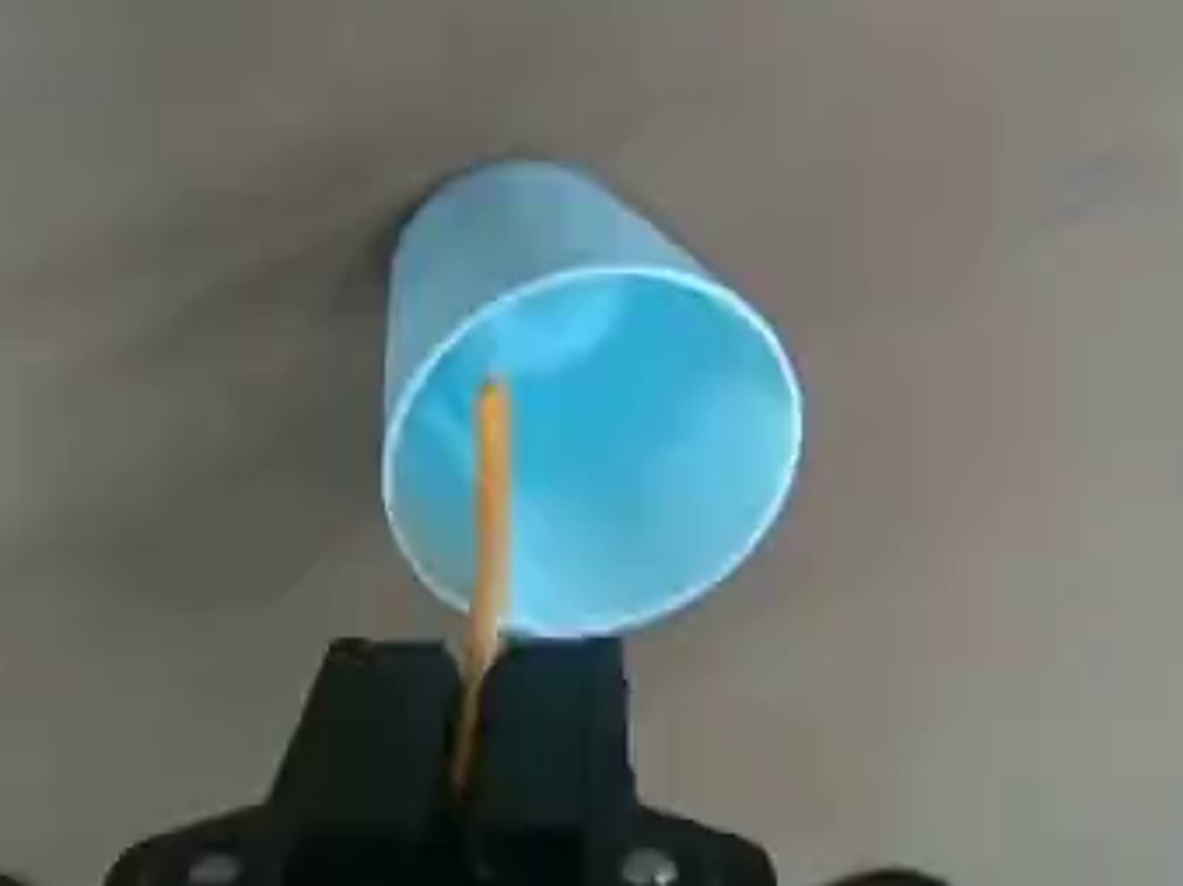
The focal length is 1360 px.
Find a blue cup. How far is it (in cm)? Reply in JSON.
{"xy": [659, 397], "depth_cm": 29.5}
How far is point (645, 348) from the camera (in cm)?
30.3
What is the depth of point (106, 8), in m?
0.269
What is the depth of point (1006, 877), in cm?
44.6
